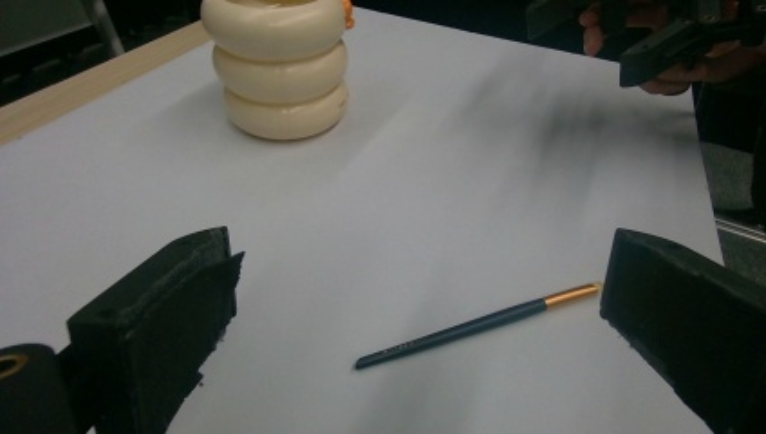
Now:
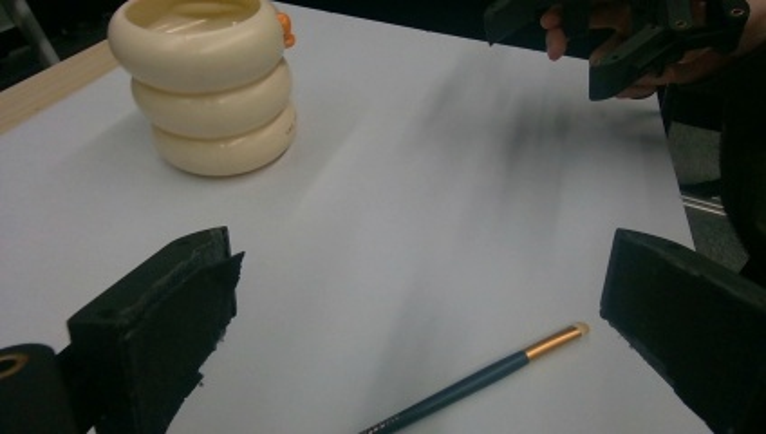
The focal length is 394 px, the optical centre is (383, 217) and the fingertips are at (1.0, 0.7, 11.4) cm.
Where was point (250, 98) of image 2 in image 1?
[311, 70]
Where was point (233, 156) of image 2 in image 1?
[293, 122]
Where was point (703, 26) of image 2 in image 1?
[732, 21]
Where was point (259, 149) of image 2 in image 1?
[315, 118]
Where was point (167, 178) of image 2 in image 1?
[232, 139]
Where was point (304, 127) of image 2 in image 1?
[353, 106]
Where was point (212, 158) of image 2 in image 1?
[274, 123]
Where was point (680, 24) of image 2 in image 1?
[709, 18]
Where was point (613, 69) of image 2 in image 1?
[643, 58]
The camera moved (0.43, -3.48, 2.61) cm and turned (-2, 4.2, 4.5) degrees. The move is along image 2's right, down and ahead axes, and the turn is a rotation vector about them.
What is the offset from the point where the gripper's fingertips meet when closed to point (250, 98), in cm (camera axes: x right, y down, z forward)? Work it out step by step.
Same point in image 1: (311, 70)
Lens distortion: small
Without the rotation = (311, 70) rotated by (2, -4.2, -4.5) degrees = (267, 59)
Shift in y = 59 - 98 = -39 px
Pixels from centre = 59 - 217 = -158 px
Depth = (focal length * move down - pixels from centre * move ahead) / shift = (394 * (-3.48) - (-158) * 2.61) / (-39) = (-1371.12 - (-412.38)) / (-39) = -958.74 / (-39) = 24.6 cm
Right of the camera = (x - centre x) * depth / focal length = (250 - 383) * 24.6 / 394 = -8.3 cm
Down from the camera = (y - centre y) * depth / focal length = (98 - 217) * 24.6 / 394 = -7.4 cm
Offset = (right, down, depth) - fingertips = (-8.3, -7.4, 24.6) - (1.0, 0.7, 11.4) = (-9.3, -8.1, 13.2) cm
If I closed now, would that point be between the fingertips? no
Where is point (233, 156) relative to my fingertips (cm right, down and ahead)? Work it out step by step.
Same point in image 1: (293, 122)
Lens distortion: small
Without the rotation = (293, 122) rotated by (2, -4.2, -4.5) degrees = (253, 114)
Shift in y = 114 - 156 = -42 px
Pixels from centre = 114 - 217 = -103 px
Depth = (focal length * move down - pixels from centre * move ahead) / shift = (394 * (-3.48) - (-103) * 2.61) / (-42) = (-1371.12 - (-268.83)) / (-42) = -1102.29 / (-42) = 26.2 cm
Right of the camera = (x - centre x) * depth / focal length = (233 - 383) * 26.2 / 394 = -10.0 cm
Down from the camera = (y - centre y) * depth / focal length = (156 - 217) * 26.2 / 394 = -4.1 cm
Offset = (right, down, depth) - fingertips = (-10.0, -4.1, 26.2) - (1.0, 0.7, 11.4) = (-11.0, -4.8, 14.8) cm
If I closed now, would that point be between the fingertips? no
